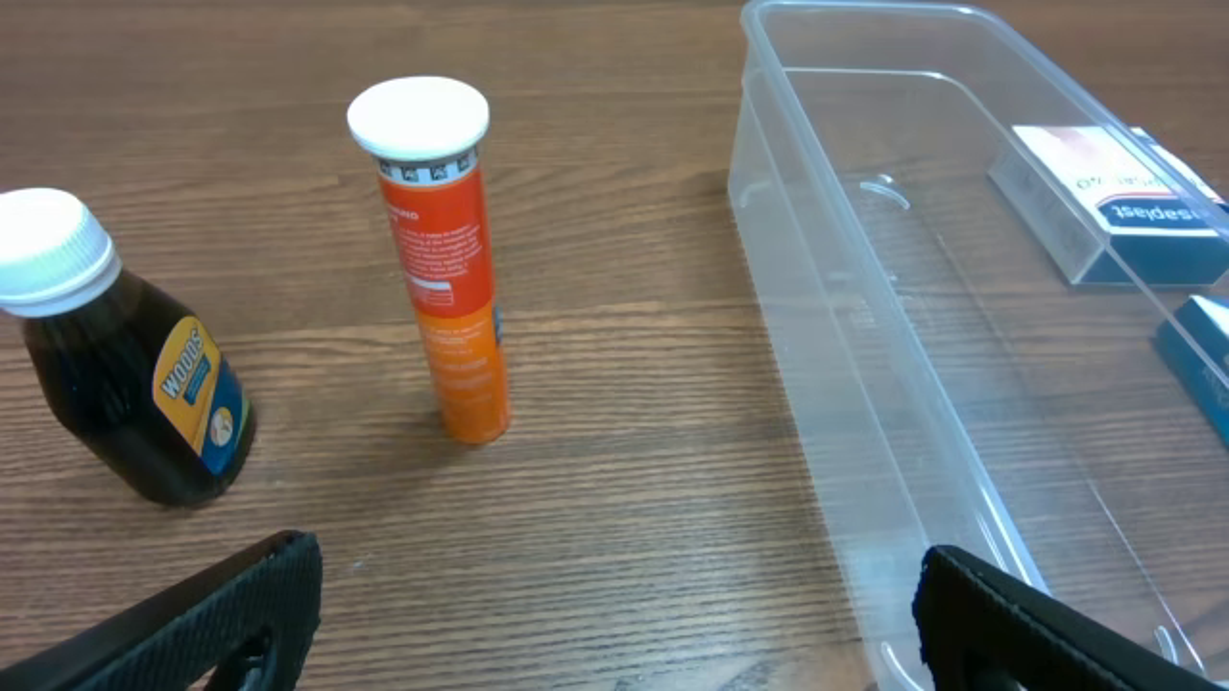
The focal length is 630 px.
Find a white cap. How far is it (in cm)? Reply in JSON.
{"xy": [58, 248], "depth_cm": 15.6}
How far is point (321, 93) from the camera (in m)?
0.424
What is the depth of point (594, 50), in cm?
48.7
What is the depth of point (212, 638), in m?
0.071
